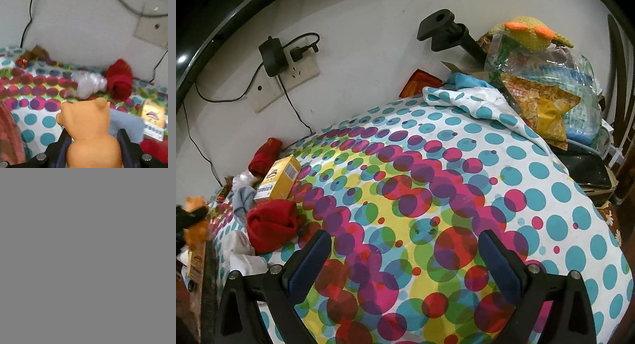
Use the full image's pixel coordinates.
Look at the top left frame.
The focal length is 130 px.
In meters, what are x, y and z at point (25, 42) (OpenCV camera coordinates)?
(-0.173, -0.125, 0.350)

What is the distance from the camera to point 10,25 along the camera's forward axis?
1.050ft

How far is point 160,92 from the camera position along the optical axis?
32.9cm

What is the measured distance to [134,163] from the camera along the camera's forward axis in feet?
0.205

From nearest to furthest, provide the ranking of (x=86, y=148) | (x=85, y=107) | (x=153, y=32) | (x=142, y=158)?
(x=142, y=158) → (x=86, y=148) → (x=85, y=107) → (x=153, y=32)

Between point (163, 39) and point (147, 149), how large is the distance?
0.808 feet

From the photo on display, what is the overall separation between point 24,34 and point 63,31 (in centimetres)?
12.0

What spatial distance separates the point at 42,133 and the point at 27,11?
295mm

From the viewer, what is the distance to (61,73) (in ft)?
1.067

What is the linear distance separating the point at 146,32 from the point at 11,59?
0.336 meters

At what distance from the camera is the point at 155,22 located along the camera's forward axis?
0.243 m

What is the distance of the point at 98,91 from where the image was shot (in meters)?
0.276

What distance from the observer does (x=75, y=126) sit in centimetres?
10.4

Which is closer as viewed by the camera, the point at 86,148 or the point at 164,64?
the point at 86,148

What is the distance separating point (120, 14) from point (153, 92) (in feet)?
0.712

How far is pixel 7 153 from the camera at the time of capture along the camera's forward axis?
0.163m

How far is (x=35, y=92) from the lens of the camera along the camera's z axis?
0.879 feet

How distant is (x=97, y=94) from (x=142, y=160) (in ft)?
0.743

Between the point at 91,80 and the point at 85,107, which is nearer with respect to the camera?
the point at 85,107

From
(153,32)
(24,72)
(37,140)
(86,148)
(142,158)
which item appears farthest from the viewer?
(24,72)

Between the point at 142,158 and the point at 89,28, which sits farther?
the point at 89,28

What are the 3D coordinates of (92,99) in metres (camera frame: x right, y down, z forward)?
(0.017, 0.032, 0.276)

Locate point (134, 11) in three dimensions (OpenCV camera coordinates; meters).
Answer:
(0.106, -0.163, 0.244)
